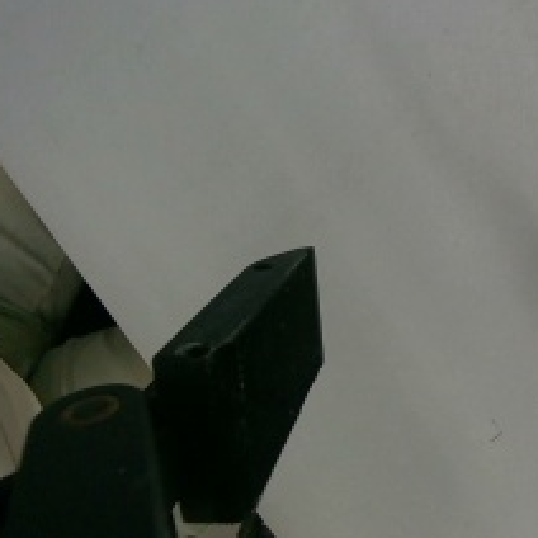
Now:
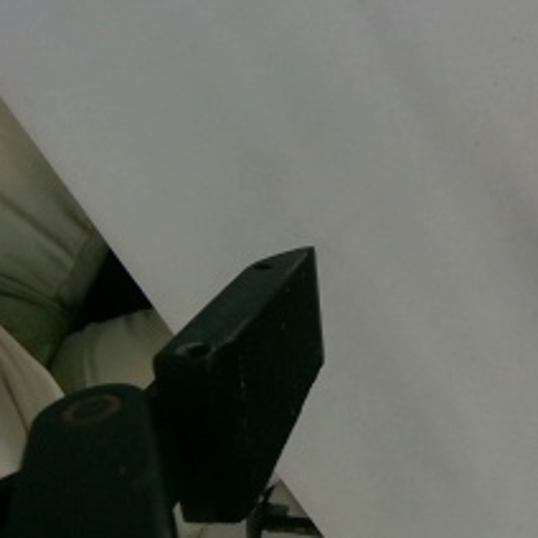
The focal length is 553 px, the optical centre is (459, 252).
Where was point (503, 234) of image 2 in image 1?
[444, 224]
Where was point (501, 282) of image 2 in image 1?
[443, 272]
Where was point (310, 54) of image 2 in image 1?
[251, 55]
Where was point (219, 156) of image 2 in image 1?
[167, 156]
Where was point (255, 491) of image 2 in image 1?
on the gripper
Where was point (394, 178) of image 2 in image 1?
[336, 173]
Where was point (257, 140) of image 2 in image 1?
[203, 140]
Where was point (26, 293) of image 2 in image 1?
[7, 308]
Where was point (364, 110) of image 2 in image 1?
[304, 107]
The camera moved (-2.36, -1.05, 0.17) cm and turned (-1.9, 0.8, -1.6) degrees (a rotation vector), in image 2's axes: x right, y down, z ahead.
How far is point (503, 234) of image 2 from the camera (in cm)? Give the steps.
Same point in image 1: (444, 224)
Lens distortion: small
Corrected for the turn = (444, 224) rotated by (1.9, -0.8, 1.6) degrees = (437, 205)
Shift in x = 437 - 503 = -66 px
Pixels from centre = 437 - 459 = -22 px
Depth = (focal length * move right - pixels from centre * move ahead) / shift = (553 * (-2.36) - (-22) * 0.17) / (-66) = (-1305.08 - (-3.74)) / (-66) = -1301.34 / (-66) = 19.7 cm
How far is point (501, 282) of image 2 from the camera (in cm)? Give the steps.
Same point in image 1: (443, 272)
Lens distortion: small
Corrected for the turn = (443, 272) rotated by (1.9, -0.8, 1.6) degrees = (435, 253)
Shift in x = 435 - 501 = -66 px
Pixels from centre = 435 - 459 = -24 px
Depth = (focal length * move right - pixels from centre * move ahead) / shift = (553 * (-2.36) - (-24) * 0.17) / (-66) = (-1305.08 - (-4.08)) / (-66) = -1301 / (-66) = 19.7 cm
